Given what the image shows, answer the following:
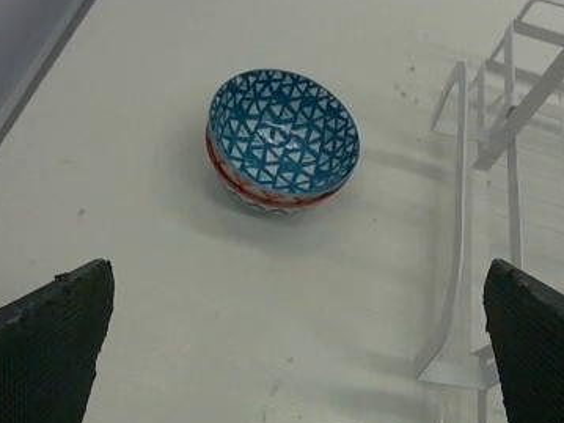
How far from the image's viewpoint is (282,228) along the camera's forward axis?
0.497m

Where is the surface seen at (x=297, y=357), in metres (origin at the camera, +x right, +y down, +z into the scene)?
(0.012, 0.106, 0.449)

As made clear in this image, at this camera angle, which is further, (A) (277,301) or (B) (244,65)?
(B) (244,65)

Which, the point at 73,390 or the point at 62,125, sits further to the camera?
the point at 62,125

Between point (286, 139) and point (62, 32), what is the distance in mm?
244

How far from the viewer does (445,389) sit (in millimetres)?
453

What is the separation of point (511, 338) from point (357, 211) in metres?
0.394

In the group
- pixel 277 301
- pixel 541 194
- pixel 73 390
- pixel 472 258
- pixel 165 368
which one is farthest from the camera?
pixel 541 194

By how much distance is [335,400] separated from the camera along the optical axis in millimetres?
438

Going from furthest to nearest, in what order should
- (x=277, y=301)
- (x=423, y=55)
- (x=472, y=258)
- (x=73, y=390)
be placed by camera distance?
1. (x=423, y=55)
2. (x=472, y=258)
3. (x=277, y=301)
4. (x=73, y=390)

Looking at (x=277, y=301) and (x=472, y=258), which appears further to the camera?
(x=472, y=258)

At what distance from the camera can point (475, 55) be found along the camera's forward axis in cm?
63.6

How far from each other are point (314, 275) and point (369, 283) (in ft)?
0.147

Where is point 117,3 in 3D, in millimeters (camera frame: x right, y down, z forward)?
(-155, -197, 586)

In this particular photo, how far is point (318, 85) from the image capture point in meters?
0.488

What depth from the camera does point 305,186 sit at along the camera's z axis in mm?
487

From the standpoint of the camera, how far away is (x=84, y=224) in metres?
0.472

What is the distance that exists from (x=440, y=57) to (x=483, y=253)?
225 millimetres

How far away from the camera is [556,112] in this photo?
2.012 ft

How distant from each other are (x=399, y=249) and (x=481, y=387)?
14.4cm

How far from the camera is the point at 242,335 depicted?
0.450 m

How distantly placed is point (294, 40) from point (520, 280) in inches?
20.21

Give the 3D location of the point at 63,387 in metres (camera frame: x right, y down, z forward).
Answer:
(-0.043, 0.035, 0.125)
